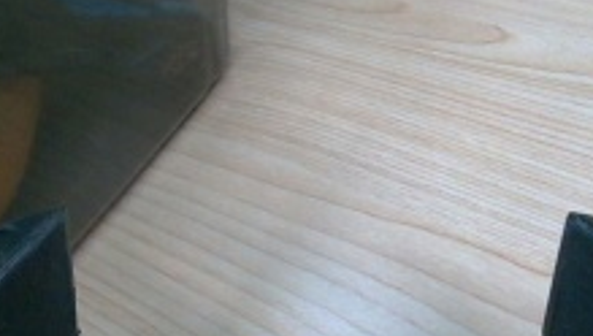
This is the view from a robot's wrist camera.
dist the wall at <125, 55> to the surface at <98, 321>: 8 centimeters.
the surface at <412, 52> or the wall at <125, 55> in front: The wall at <125, 55>.
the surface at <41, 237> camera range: 8 centimeters.
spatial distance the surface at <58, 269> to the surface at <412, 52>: 17 centimeters.
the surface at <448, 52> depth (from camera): 23 centimeters.
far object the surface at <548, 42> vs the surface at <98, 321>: The surface at <548, 42>.
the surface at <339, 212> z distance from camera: 18 centimeters.
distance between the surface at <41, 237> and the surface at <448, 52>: 18 centimeters.
